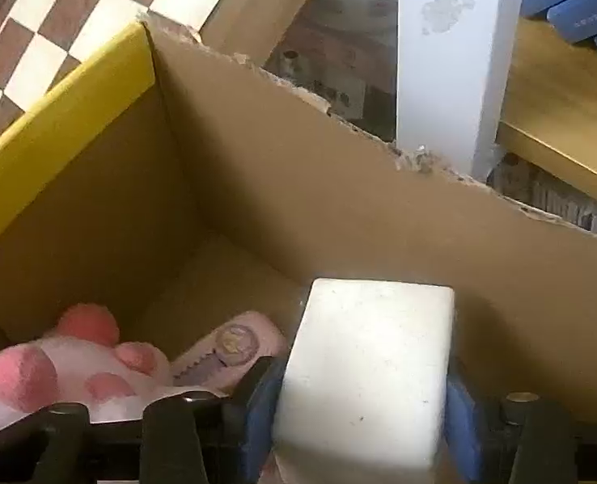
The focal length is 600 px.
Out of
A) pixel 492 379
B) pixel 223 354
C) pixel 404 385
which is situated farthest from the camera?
pixel 223 354

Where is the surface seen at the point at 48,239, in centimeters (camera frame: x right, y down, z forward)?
(-8.1, 0.0, 18.4)

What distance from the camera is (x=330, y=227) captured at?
7.36 inches

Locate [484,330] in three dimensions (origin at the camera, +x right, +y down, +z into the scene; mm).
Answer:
(55, 27, 173)

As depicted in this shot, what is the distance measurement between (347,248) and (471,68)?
0.253 ft

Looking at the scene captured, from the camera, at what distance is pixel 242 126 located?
0.177 m

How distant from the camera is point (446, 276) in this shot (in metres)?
0.166

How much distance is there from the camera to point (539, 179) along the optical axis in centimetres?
25.7

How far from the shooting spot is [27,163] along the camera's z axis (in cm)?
16.3

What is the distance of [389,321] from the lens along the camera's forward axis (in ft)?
0.455

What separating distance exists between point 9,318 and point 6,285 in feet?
0.047

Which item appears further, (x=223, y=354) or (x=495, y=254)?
(x=223, y=354)

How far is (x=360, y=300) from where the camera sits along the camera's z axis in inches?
5.72

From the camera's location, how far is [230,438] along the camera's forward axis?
9.8 cm

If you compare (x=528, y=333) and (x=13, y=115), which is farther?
(x=13, y=115)

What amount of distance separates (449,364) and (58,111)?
12.7 centimetres

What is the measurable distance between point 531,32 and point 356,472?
229 mm

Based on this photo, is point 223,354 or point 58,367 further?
point 223,354

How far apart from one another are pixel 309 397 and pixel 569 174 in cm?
16.1

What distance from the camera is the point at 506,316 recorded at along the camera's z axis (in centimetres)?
16.0

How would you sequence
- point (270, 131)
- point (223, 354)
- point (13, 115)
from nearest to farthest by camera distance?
point (270, 131), point (223, 354), point (13, 115)

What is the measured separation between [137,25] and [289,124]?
6.1 centimetres

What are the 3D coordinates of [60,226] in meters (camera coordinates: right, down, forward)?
(-0.077, -0.005, 0.185)
